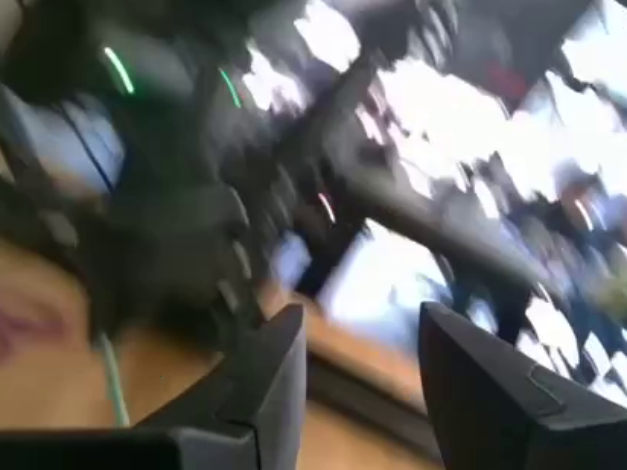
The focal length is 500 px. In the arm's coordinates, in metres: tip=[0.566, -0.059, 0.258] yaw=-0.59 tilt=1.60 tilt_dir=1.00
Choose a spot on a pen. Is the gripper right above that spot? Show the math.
Pen: pixel (117, 394)
Spot straight below the gripper: below the picture
Offset right in the picture ≈ -0.051 m
Offset up in the picture ≈ 0.228 m
Picture right, in the arm's axes = (cos(yaw), sin(yaw)) = (cos(-0.59), sin(-0.59)) = (0.831, -0.556)
Picture up, in the arm's axes = (-sin(yaw), cos(yaw)) = (0.556, 0.831)
Move = offset right × picture right + offset up × picture up = -0.051 × (0.831, -0.556) + 0.228 × (0.556, 0.831) = (0.084, 0.218) m
New position = tip + move = (0.566, -0.059) + (0.084, 0.218) = (0.650, 0.159) m
Length of the move = √(0.084² + 0.218²) = 0.234 m
Lined up (within 0.02 m)? 0.234 ≥ 0.02, so no
